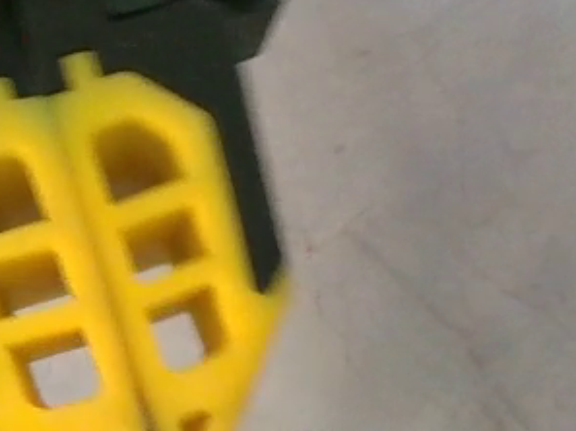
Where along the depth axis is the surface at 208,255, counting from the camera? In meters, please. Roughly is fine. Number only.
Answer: 0.10
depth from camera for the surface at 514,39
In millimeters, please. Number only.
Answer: 395
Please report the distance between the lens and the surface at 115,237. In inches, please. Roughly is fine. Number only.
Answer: 4
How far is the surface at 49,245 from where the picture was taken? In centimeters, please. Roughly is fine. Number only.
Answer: 9
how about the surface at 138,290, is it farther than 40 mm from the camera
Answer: Yes
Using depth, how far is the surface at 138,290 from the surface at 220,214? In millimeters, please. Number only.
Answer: 15
